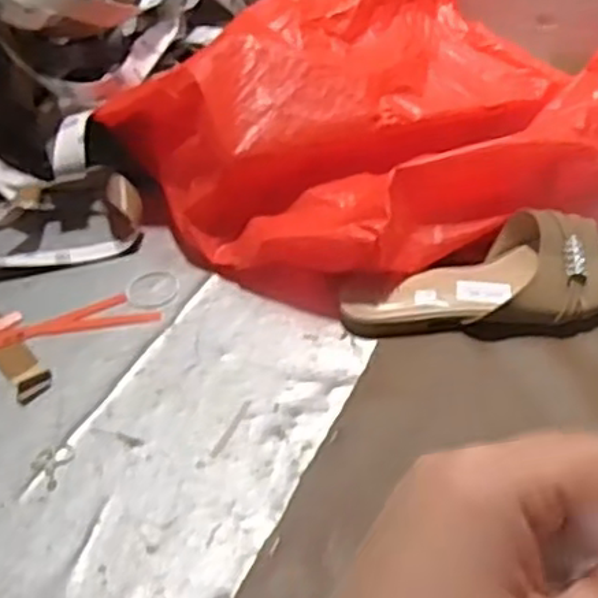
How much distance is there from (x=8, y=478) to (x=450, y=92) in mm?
453

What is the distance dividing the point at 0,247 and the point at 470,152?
1.272 ft

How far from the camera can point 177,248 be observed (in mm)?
677

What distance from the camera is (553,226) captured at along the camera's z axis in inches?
23.34

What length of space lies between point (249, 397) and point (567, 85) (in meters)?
0.425

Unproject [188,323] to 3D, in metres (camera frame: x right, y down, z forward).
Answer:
(-0.079, 0.016, 0.617)

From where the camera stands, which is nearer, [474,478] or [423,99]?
[474,478]

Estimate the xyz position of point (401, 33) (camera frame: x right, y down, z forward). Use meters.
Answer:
(0.097, -0.252, 0.733)

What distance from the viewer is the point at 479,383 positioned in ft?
1.765

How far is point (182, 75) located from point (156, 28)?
0.617 ft

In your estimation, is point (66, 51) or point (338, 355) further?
point (66, 51)

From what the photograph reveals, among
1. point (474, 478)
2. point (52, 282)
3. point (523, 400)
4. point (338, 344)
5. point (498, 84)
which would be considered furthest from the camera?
point (498, 84)

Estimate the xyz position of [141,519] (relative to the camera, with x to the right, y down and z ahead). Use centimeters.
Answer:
(-8.7, 12.5, 50.4)

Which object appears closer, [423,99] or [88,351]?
[88,351]

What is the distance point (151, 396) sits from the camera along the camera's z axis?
571mm

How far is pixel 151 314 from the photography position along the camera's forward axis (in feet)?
2.048

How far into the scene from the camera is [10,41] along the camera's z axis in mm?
720

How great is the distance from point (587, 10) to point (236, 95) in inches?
16.10

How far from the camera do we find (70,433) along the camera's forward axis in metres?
0.555

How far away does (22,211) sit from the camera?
28.11 inches

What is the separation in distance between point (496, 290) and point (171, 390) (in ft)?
0.781

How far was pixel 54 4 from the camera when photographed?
2.159 ft

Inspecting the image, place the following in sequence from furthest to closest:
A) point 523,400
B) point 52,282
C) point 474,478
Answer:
point 52,282 > point 523,400 > point 474,478
